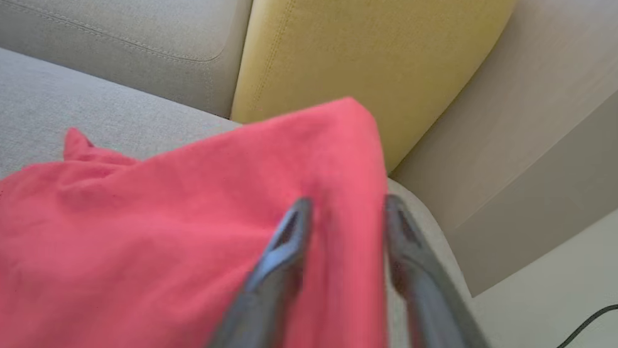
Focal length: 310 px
**Question:** What's the range from the camera to the spot at pixel <426, 91>? Reply in plain English.
**Answer:** Roughly 442 millimetres from the viewpoint.

**Question:** Please give distance of the spot at pixel <66, 157> from the garment at <130, 231>. Reply in plain English.
**Answer:** It's about 110 millimetres.

**Question:** i need the depth for the spot at pixel <66, 157>
Reply in plain English.
**Answer:** About 202 millimetres.

